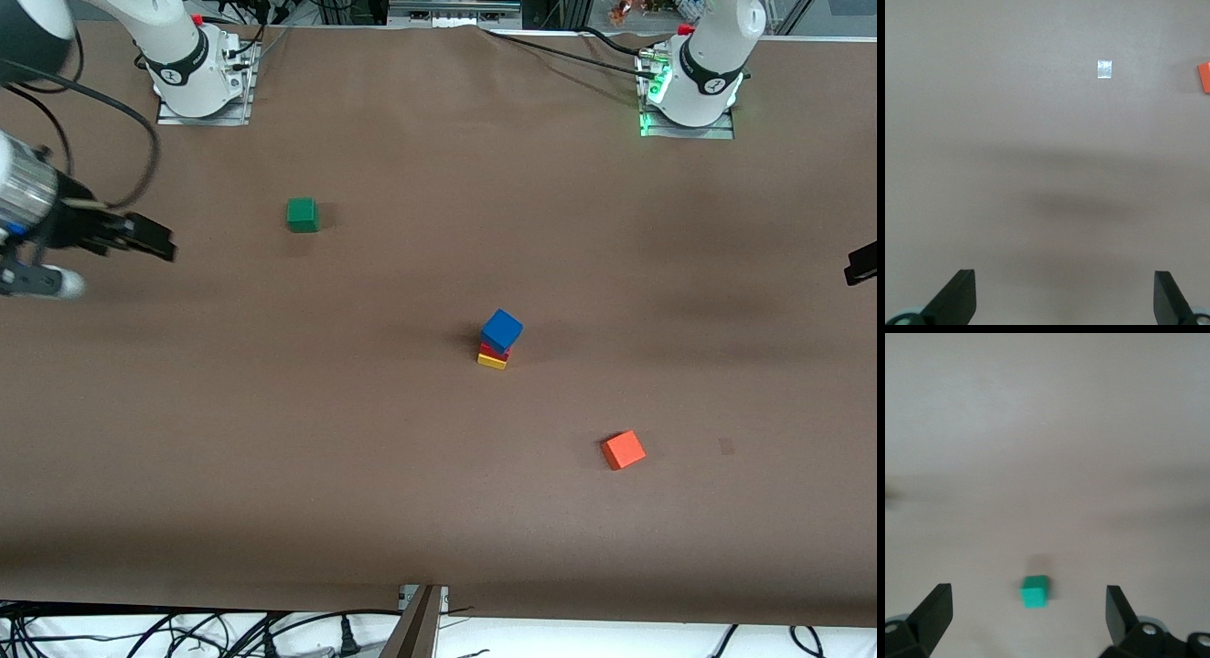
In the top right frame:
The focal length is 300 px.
How far is point (x=1043, y=278) from me, looking through this camera? (in inches) A rough figure will do.
Roughly 25 inches.
What distance is there between point (x=911, y=291) and point (x=1112, y=88)? (in inches) A rough figure will do.
Straight line: 23 inches.
Can you tell if point (x=911, y=291) is more than 20 inches away from the camera?
Yep.
What distance is point (x=1025, y=116) from the camera at? (in inches) A rough figure will do.
22 inches or so.
Point (x=1006, y=290) or point (x=1032, y=22), which one's closer?
It's point (x=1032, y=22).
Assess if point (x=908, y=279) is at a larger distance from the camera than point (x=1112, y=88).
Yep.
What is the distance between point (x=1043, y=278) and point (x=1025, y=116), measured point to point? (in inches) A rough figure will do.
I get 13 inches.
